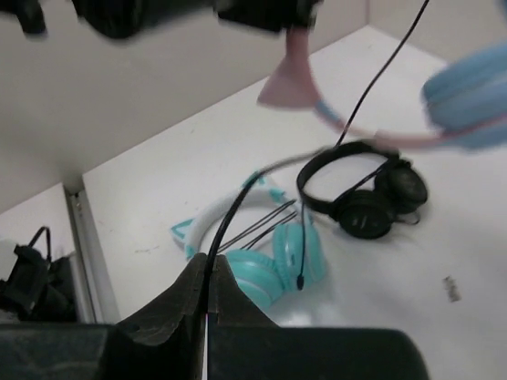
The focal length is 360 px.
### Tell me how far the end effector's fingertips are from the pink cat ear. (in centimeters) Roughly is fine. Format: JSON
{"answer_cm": 18}

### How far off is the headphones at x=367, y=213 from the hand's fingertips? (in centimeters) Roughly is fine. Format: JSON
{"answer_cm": 35}

